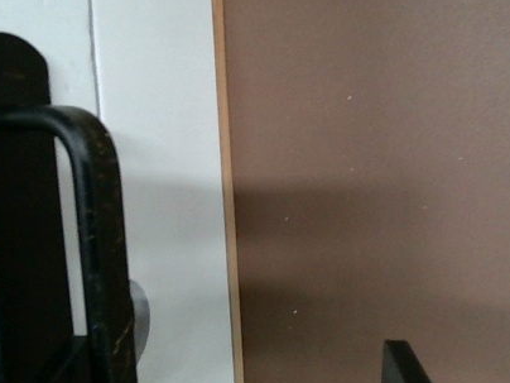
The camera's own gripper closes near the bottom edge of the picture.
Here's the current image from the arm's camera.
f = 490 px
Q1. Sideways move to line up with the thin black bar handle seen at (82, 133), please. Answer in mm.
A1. 39 mm left

